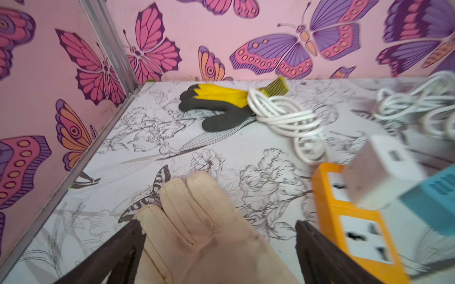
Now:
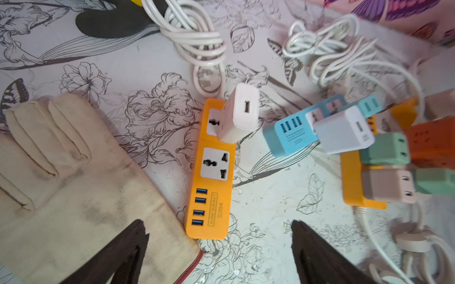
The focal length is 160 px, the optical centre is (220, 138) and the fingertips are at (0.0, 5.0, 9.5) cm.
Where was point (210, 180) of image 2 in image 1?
[368, 261]
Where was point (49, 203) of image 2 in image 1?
[189, 276]
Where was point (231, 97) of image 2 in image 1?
[364, 151]
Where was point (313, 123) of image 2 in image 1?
out of view
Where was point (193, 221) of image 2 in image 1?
out of view
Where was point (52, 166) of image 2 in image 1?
[190, 235]
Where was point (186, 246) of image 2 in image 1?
out of view
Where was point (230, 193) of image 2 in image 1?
out of view
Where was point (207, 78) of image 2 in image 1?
[310, 147]
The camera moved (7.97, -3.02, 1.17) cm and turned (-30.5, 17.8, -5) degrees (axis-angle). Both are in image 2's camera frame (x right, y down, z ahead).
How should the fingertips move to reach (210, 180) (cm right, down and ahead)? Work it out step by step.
Same point in image 1: (368, 261)
Lens distortion: small
Corrected for the turn = (368, 261) rotated by (30.5, -17.8, 5) degrees = (273, 154)
Disparity in x = 273 - 210 = 63 px
Pixels from centre = 273 - 220 = 53 px
Depth = (focal length × move right - pixels from centre × move ahead) / disparity = (160 × 7.97 - 53 × 1.17) / 63 = (1275.2 - 62.01) / 63 = 1213.19 / 63 = 19.3 cm
Right of the camera ≈ -1.2 cm
Down from the camera ≈ 4.7 cm
Offset = (right, down, depth) - fingertips = (-1.2, 4.7, 19.3) - (0.0, 5.0, 9.5) = (-1.2, -0.3, 9.8) cm
If I closed now, would that point be between the fingertips? no
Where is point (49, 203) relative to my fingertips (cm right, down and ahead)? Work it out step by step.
Same point in image 1: (189, 276)
Lens distortion: small
Corrected for the turn = (189, 276) rotated by (30.5, -17.8, 5) degrees = (139, 169)
Disparity in x = 139 - 49 = 90 px
Pixels from centre = 139 - 220 = -81 px
Depth = (focal length × move right - pixels from centre × move ahead) / disparity = (160 × 7.97 - (-81) × 1.17) / 90 = (1275.2 - (-94.77)) / 90 = 1369.97 / 90 = 15.2 cm
Right of the camera ≈ -16.3 cm
Down from the camera ≈ 5.8 cm
Offset = (right, down, depth) - fingertips = (-16.3, 5.8, 15.2) - (0.0, 5.0, 9.5) = (-16.3, 0.8, 5.7) cm
If I closed now, would that point be between the fingertips? no
